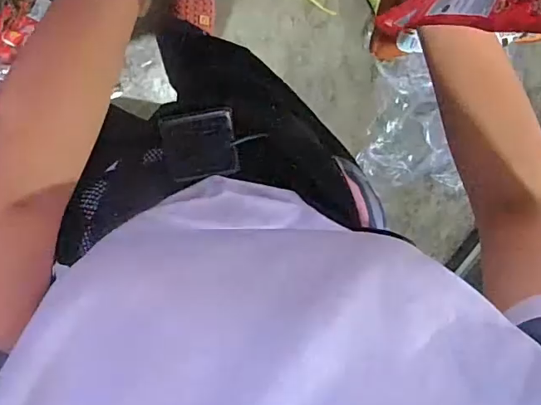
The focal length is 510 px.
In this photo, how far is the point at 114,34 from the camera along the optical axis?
29.5 cm

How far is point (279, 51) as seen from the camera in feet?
4.24

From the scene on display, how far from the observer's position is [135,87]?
4.128 feet

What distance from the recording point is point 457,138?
0.37m

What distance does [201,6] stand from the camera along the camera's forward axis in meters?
1.20

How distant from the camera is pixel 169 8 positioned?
1.20m

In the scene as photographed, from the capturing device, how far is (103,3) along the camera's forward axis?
11.13 inches

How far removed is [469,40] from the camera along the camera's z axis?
33.0cm

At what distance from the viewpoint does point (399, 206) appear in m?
1.79
